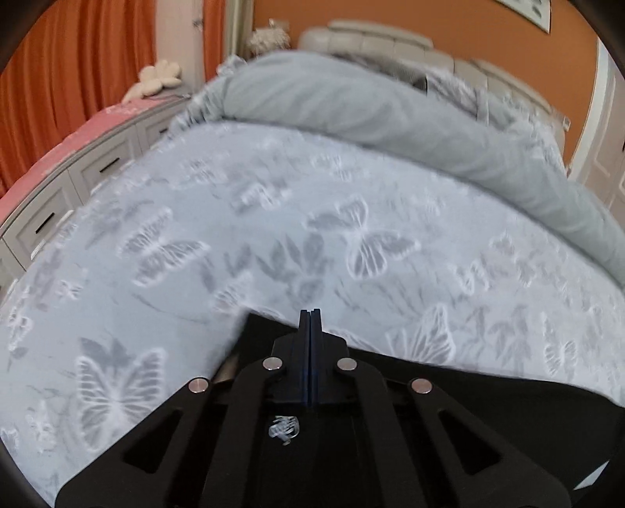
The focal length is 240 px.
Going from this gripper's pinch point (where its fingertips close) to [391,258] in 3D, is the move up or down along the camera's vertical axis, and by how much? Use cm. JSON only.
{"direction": "up", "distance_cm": 3.0}

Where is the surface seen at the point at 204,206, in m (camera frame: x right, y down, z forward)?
(-0.159, -0.072, 0.329)

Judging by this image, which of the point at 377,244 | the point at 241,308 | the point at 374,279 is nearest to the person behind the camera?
the point at 241,308

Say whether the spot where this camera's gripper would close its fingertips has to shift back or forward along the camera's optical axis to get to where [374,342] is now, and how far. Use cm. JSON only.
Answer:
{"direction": "forward", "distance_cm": 8.4}

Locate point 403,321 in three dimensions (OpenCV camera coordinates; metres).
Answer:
(0.097, 0.070, 0.232)

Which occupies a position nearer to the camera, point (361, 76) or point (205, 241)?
point (205, 241)

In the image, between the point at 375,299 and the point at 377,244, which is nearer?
the point at 375,299

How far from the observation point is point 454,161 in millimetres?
468

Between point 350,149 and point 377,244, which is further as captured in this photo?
point 350,149

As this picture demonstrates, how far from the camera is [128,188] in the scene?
358 millimetres

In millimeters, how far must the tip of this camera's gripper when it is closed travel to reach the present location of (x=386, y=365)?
100

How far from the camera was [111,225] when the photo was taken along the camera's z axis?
0.940ft

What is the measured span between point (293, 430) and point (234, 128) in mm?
651

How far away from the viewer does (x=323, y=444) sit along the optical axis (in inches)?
5.53

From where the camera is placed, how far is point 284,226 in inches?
12.29

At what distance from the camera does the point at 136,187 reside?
35.8cm

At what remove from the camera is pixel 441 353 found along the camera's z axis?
0.680 feet

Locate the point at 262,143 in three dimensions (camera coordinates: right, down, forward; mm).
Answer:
(-108, -248, 492)

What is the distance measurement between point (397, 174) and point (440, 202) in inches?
4.19

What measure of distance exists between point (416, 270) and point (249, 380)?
262 millimetres

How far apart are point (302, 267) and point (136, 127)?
1415 mm

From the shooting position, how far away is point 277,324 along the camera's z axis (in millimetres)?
199

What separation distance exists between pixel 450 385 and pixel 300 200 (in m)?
0.307

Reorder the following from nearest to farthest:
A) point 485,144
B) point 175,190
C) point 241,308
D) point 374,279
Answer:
point 241,308 → point 374,279 → point 175,190 → point 485,144

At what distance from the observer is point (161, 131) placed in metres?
1.156

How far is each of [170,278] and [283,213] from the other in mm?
173

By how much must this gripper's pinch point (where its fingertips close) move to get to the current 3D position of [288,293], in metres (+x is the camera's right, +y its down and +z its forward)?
(-0.023, 0.005, 0.114)
